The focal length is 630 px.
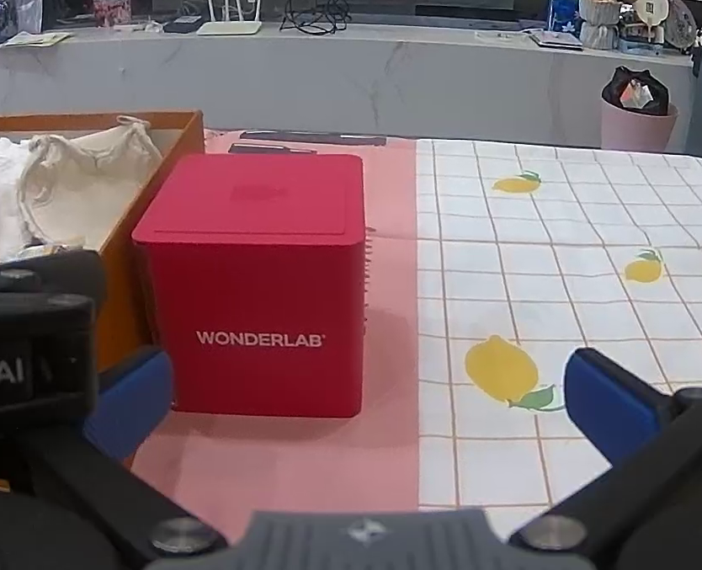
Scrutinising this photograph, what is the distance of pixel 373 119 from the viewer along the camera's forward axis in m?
1.84

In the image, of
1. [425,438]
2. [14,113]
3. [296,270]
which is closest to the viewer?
[296,270]

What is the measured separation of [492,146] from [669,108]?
3.474 ft

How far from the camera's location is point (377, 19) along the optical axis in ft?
6.23

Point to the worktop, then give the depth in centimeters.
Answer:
(673,274), 48.0 centimeters

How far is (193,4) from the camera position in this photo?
75.54 inches

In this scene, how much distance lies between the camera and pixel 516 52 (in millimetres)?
1681

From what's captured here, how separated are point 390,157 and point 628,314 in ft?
1.09

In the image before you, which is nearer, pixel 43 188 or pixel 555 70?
pixel 43 188

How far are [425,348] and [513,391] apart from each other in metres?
0.07

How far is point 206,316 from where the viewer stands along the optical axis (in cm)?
31.6

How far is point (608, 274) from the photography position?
0.48 m

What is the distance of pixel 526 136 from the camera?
5.964 feet

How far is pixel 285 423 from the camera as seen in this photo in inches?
13.83

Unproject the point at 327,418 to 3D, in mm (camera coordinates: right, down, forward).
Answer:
(-13, 76, 356)

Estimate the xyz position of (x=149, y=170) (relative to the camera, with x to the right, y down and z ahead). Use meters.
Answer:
(-0.155, -0.084, 0.459)

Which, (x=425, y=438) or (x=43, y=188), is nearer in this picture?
(x=425, y=438)

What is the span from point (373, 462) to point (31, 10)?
2237 millimetres
